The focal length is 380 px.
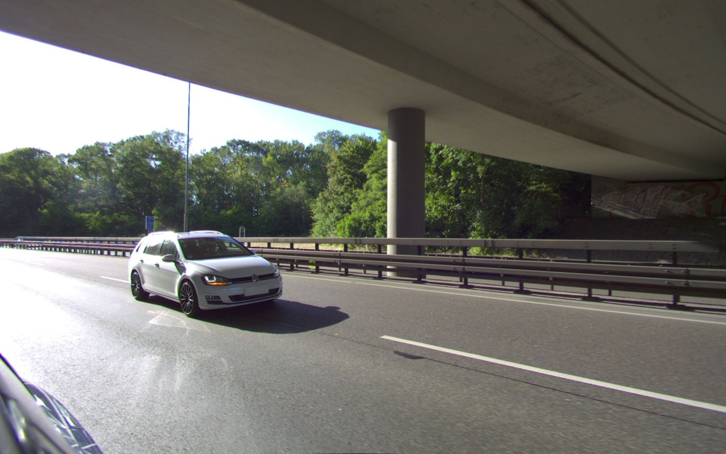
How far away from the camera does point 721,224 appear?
69.7 ft

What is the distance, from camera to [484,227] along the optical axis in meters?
26.9

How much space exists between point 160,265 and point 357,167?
44820 millimetres

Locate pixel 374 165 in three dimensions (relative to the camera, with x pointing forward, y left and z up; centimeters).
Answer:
(4419, -199, 681)

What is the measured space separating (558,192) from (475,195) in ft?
27.7

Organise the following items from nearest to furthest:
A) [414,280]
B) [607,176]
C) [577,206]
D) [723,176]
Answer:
[414,280]
[723,176]
[607,176]
[577,206]

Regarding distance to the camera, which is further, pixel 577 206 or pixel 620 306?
pixel 577 206

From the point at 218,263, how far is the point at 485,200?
21.5 meters

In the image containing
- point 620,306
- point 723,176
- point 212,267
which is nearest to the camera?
point 620,306

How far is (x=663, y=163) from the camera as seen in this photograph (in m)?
19.1

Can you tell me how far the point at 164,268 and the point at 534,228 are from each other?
79.1 ft

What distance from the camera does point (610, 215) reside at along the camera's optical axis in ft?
85.4

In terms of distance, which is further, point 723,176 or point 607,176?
point 607,176

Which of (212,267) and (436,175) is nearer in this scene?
(212,267)

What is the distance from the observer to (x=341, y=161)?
52.6 metres

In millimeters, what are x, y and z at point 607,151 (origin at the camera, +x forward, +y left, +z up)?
(16716, -11066, 3181)

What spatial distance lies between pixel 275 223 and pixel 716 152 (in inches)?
2730

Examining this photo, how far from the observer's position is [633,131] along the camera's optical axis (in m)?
15.9

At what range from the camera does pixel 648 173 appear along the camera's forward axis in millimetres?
22176

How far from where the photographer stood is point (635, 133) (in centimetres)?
1636

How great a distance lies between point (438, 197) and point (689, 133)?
2202 centimetres

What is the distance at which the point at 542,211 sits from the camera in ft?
80.5

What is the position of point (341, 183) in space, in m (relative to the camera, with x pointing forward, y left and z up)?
(52.84, 2.18, 5.75)
